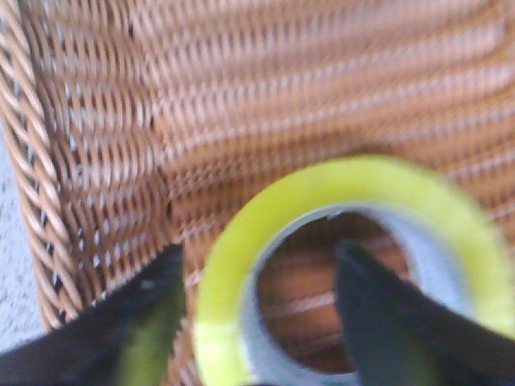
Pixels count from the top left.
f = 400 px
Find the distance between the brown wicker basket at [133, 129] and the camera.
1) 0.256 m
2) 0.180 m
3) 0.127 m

2

